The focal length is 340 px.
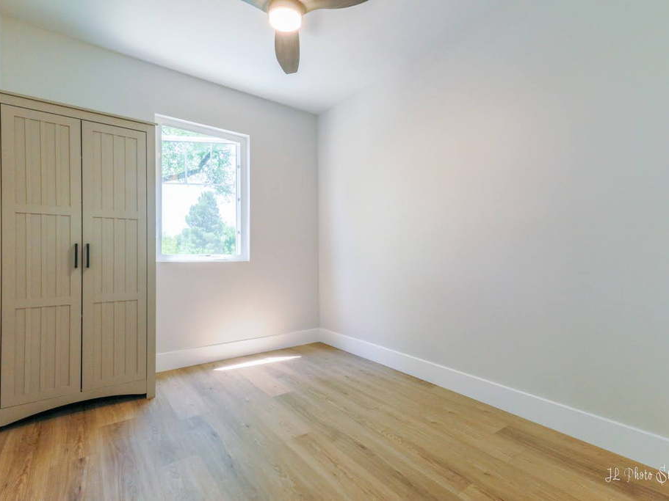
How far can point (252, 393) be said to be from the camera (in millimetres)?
2562

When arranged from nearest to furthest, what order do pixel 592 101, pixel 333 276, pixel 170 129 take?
pixel 592 101 < pixel 170 129 < pixel 333 276

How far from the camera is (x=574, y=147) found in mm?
1967

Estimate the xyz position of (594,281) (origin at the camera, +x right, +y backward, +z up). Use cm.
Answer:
(145, -189, -17)

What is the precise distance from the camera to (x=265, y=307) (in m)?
3.67

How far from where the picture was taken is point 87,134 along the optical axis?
2296 mm

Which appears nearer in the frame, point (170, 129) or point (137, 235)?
point (137, 235)

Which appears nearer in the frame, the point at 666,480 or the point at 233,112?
the point at 666,480

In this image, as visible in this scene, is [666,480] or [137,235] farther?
[137,235]

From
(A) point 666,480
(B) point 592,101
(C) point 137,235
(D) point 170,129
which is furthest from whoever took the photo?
(D) point 170,129

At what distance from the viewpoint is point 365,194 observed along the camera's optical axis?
3.45 meters

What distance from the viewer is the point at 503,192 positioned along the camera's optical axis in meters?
2.31

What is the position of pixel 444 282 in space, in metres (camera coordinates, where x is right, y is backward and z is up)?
(0.87, -2.68, -0.25)

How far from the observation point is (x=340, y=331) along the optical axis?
379 centimetres

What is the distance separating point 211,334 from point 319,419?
160 centimetres

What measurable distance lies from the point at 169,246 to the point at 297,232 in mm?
1359

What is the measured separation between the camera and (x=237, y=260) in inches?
138

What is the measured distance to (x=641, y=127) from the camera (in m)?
1.73

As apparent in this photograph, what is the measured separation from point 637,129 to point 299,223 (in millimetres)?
2971

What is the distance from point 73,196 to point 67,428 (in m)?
1.43

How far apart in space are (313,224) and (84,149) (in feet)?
7.61

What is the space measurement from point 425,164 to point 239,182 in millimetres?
1897

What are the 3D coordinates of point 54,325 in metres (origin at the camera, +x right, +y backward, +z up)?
(-1.77, -2.17, -0.47)
